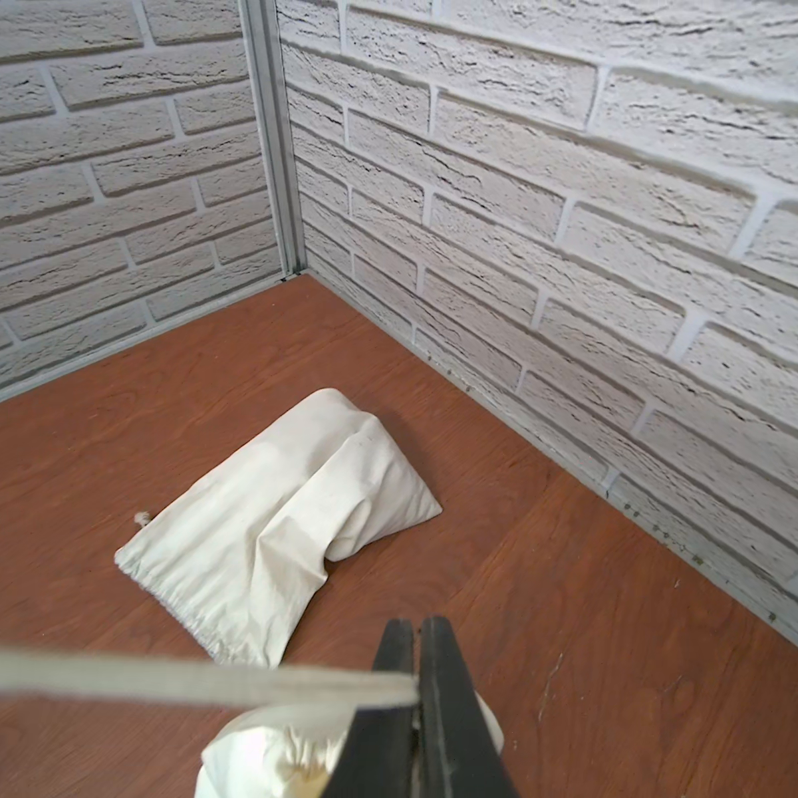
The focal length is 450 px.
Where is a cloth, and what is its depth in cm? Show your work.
Location: (320, 486)
Opposite edges: (221, 463), (326, 576)
Apparent size = √((326 - 221)² + (576 - 463)²) = 154 px
Real size ≈ 13.2 cm
Depth = focal length · real size / apparent size = 450 · 13.2 / 154 = 38.6 cm
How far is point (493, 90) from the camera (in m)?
0.413
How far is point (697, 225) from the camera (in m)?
0.344
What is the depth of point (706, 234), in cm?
34.2
